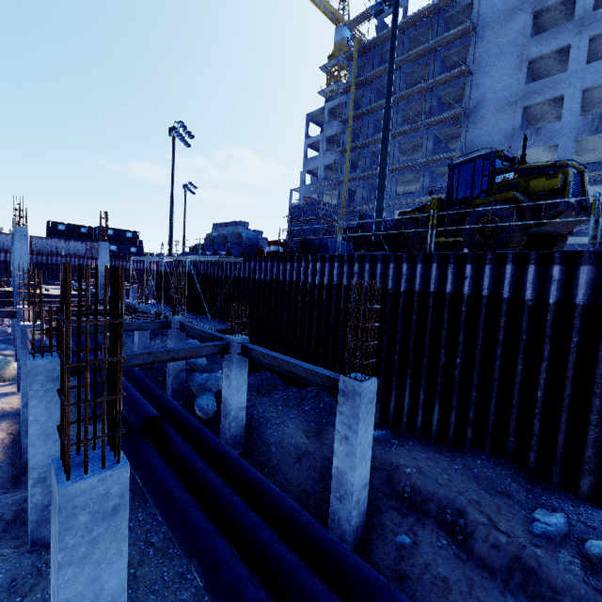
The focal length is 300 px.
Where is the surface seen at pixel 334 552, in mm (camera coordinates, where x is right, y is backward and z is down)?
(611, -5504, 4601)

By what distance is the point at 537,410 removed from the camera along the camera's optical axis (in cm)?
777

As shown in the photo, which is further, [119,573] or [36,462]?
[36,462]

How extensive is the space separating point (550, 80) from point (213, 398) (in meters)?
36.7

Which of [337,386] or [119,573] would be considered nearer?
[119,573]

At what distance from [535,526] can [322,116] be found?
52657mm

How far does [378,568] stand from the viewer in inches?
247

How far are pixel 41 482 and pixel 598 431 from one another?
42.0 feet

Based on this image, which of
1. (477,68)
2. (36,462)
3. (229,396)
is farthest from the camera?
(477,68)

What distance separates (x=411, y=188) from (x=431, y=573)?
142 feet

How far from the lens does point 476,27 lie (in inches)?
1171

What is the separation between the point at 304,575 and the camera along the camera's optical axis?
5.04 m

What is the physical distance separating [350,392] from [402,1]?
48.5 metres

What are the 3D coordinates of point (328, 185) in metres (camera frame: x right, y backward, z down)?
(3.97, -43.06, -16.48)

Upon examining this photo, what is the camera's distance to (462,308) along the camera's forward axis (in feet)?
29.6

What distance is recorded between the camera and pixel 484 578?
576 cm

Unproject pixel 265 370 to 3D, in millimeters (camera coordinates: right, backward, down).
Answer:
(-1880, -16047, 3686)

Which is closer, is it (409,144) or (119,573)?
(119,573)

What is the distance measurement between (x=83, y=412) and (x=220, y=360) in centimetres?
715

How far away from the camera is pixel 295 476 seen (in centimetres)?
907

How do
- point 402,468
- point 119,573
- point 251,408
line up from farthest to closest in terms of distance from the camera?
point 251,408 > point 402,468 > point 119,573

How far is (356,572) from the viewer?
5156mm

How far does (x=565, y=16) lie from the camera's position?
27484 millimetres
